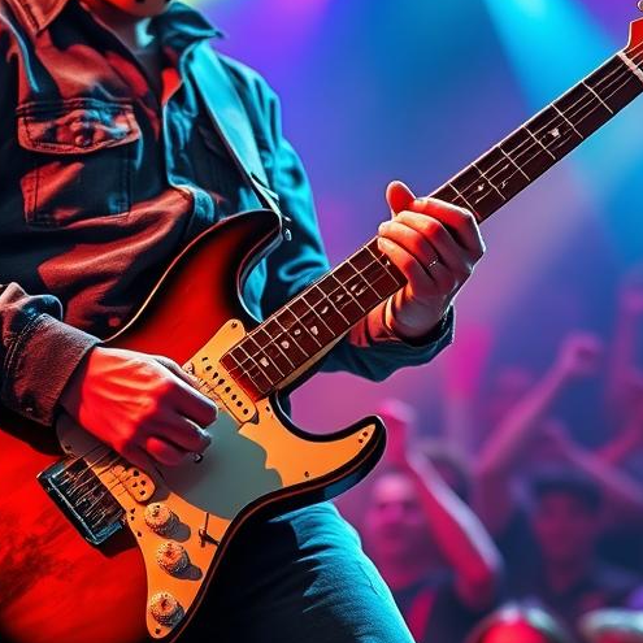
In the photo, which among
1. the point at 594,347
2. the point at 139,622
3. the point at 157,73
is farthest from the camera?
the point at 594,347

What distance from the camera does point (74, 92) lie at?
237cm

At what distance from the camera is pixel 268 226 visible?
7.52 ft

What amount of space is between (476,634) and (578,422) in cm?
194

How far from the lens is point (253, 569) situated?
217 centimetres

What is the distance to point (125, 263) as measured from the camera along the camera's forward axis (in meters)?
2.29

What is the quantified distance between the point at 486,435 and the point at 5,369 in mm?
4937

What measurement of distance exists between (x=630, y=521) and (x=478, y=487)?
59cm

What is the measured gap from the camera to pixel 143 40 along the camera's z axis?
2.58m

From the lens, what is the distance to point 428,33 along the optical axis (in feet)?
25.6

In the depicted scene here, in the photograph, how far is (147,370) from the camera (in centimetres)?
211

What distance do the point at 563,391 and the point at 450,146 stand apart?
1.44m

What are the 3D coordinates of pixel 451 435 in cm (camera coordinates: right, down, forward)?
(54, 48, 701)

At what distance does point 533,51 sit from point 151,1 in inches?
209

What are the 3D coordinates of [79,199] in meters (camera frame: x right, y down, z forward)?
(-0.34, -0.17, 2.30)

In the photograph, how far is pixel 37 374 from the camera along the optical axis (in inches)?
82.2

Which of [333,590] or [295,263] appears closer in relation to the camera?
[333,590]

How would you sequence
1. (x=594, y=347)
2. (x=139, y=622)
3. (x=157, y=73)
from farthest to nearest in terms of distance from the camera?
(x=594, y=347)
(x=157, y=73)
(x=139, y=622)

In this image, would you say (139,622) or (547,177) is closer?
(139,622)

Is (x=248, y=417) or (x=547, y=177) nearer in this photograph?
(x=248, y=417)

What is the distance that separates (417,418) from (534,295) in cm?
79

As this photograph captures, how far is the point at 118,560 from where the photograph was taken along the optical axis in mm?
2127

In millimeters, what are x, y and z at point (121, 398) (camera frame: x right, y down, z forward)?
(-254, 97, 2096)
